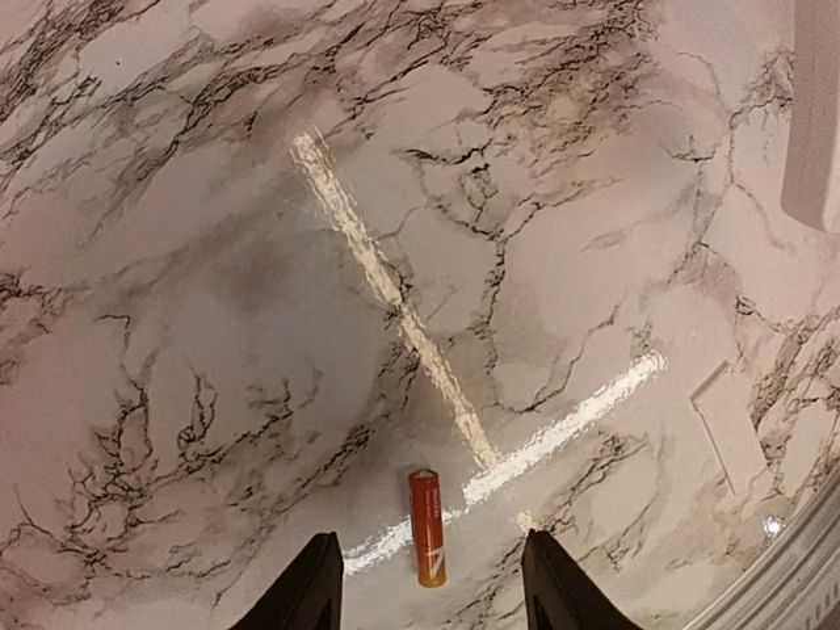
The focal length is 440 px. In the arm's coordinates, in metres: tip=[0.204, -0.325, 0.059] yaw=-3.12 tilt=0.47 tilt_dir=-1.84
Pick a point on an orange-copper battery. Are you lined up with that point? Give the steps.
Orange-copper battery: pixel (427, 521)
Where the gripper would land: (412, 487)
Gap right in the picture ≈ 0.005 m
Gap up in the picture ≈ -0.013 m
Picture right, in the arm's axes = (cos(yaw), sin(yaw)) = (cos(-3.12), sin(-3.12)) = (-1.000, -0.022)
Picture up, in the arm's axes = (-sin(yaw), cos(yaw)) = (0.022, -1.000)
Move = gap right * picture right + gap up * picture up = 0.005 * (-1.000, -0.022) + (-0.013) * (0.022, -1.000) = (-0.005, 0.013) m
Target = tip + move = (0.204, -0.325) + (-0.005, 0.013) = (0.199, -0.312) m
Distance to move = sqrt((-0.005)^2 + 0.013^2) = 0.014 m
Lined up (within 0.02 m)? 0.014 < 0.02, so yes
